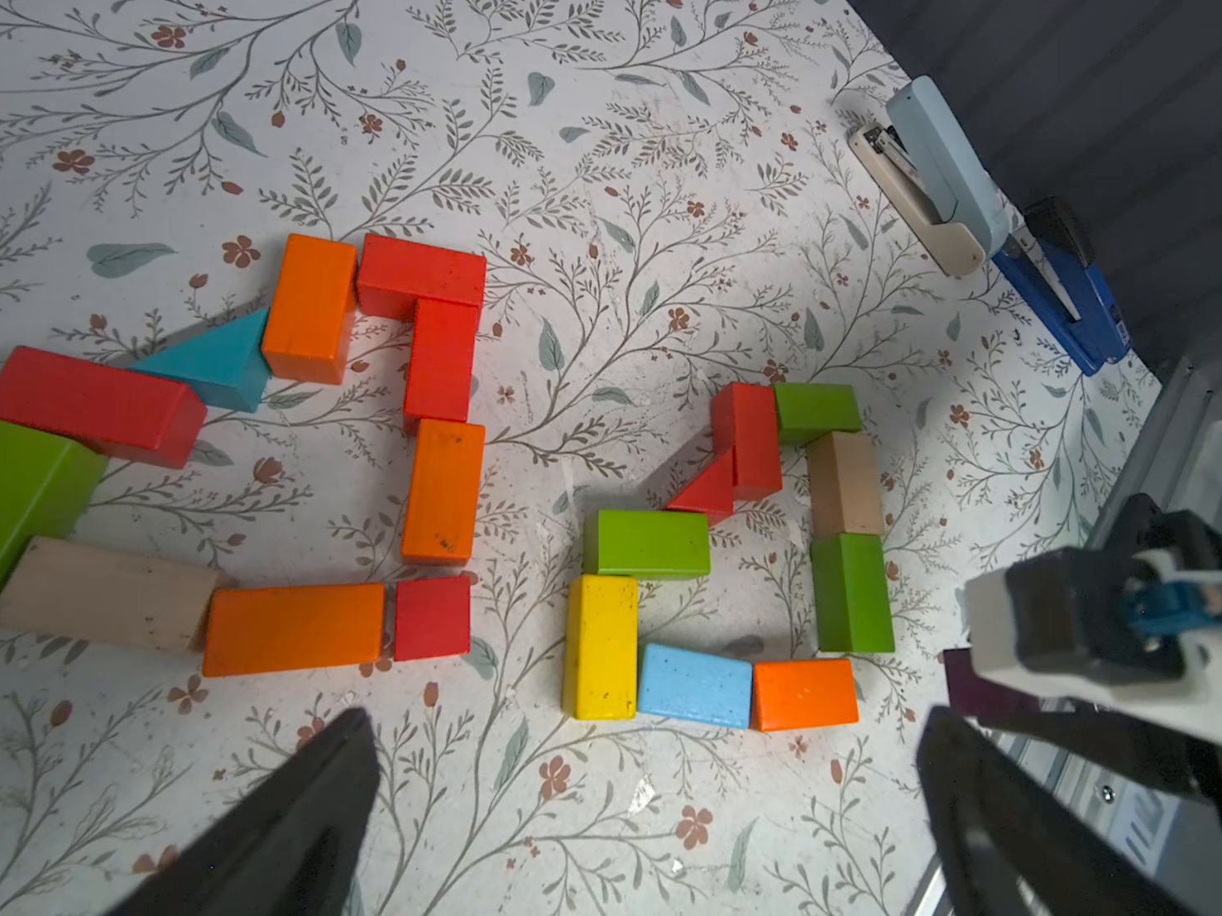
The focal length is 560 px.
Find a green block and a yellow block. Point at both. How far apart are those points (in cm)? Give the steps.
Green block: pixel (637, 545), depth ≈ 27.4 cm
Yellow block: pixel (604, 600), depth ≈ 26.1 cm
Difference in the image plane ≈ 2.6 cm
Depth difference = 27.4 - 26.1 = 1.3 cm
Total distance = sqrt(difference in the image plane^2 + depth difference^2) = sqrt(2.6^2 + 1.3^2) = 2.9 cm
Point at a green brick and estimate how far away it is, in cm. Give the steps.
Position in the image: (846, 558)
Opposite edges: (814, 597), (887, 591)
Size in pixels = sqrt((887 - 814)^2 + (597 - 591)^2) = 73 px
True size ≈ 4.1 cm
Depth = focal length * true size / size in pixels = 560 * 4.1 / 73 = 31.5 cm
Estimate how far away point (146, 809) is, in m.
0.206
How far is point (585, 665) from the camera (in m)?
0.250
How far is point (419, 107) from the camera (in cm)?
34.8
